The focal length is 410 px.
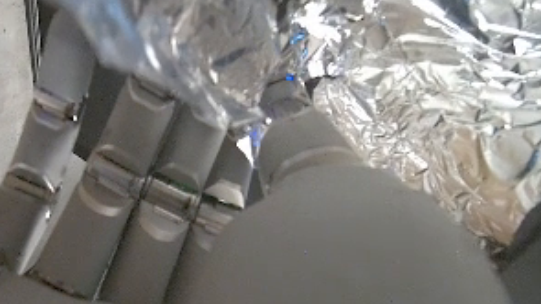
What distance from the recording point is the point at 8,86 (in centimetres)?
80.7

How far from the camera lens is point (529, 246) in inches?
19.82

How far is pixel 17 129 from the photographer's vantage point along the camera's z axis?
2.884 ft

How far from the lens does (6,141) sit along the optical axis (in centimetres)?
85.6
